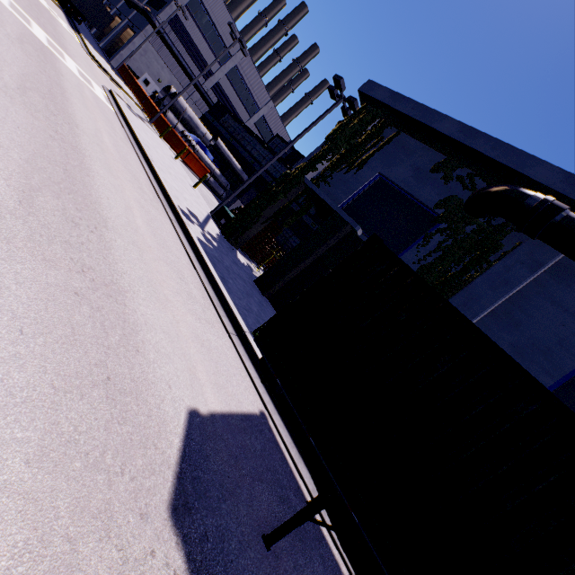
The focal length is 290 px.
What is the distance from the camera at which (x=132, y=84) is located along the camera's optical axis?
29.9 meters

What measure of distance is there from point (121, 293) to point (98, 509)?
9.97 feet

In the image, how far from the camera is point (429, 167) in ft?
40.9

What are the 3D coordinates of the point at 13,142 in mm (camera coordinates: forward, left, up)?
(4953, 4713, 2500)

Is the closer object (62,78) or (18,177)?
(18,177)

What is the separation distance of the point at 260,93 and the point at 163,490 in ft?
170

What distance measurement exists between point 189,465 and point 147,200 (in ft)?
27.0

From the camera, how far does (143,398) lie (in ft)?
11.4

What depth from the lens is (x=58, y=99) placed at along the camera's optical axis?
8.66 m

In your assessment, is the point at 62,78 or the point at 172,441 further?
the point at 62,78

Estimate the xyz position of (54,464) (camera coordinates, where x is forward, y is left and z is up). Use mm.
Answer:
(2262, 1834, -1389)

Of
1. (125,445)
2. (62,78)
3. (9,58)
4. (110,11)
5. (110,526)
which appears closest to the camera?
(110,526)

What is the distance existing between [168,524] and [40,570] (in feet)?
3.50

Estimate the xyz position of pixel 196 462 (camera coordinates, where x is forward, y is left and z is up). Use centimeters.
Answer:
(348, 110, -211)

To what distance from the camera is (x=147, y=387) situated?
3.65 metres

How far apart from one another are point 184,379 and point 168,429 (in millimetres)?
996

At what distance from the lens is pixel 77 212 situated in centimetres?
512

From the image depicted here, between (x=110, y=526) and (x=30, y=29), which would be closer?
(x=110, y=526)

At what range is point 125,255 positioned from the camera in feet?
18.0

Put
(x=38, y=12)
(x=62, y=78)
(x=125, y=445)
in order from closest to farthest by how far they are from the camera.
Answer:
(x=125, y=445), (x=62, y=78), (x=38, y=12)

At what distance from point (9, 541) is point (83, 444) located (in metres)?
0.78

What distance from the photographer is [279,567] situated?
11.3 feet

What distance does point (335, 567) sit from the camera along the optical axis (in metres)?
4.34
